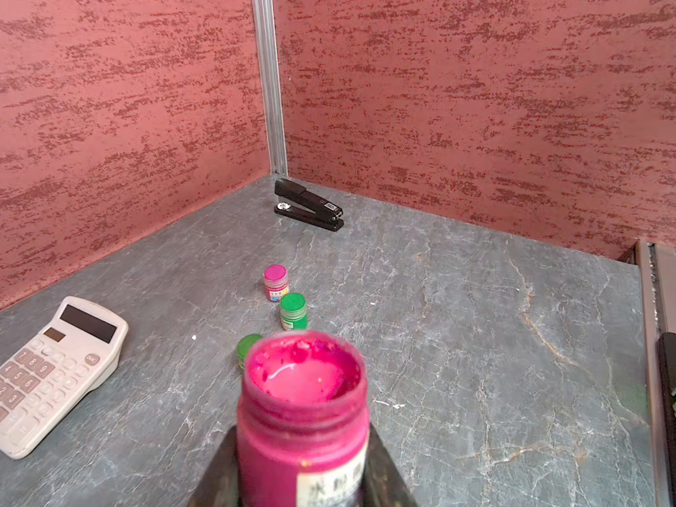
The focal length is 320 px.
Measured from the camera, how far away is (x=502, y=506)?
26.6 cm

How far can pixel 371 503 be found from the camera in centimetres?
7.1

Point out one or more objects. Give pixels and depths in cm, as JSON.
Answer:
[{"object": "black stapler", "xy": [307, 210], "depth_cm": 61.9}, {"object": "pink paint jar", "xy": [303, 418], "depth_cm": 6.4}, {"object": "closed pink jar", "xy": [276, 279], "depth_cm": 42.5}]

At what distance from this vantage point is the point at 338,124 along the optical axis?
739mm

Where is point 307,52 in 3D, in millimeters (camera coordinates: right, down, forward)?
(-70, -406, 703)

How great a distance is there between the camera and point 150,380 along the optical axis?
1.110 ft

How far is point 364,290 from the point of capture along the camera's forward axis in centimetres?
46.3

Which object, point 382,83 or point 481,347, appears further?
point 382,83

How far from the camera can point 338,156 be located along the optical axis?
2.559 feet

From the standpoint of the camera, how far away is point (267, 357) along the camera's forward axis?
0.254ft

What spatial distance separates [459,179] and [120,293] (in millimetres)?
621

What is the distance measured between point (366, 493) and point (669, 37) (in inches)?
24.54

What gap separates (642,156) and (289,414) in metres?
0.65

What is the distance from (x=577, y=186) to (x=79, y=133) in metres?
0.80

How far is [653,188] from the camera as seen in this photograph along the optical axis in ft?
1.73

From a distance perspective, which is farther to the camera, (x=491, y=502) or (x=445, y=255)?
(x=445, y=255)

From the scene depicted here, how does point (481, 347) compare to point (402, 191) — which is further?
point (402, 191)

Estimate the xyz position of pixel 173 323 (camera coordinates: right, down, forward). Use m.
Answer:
(-0.217, 0.086, 0.407)
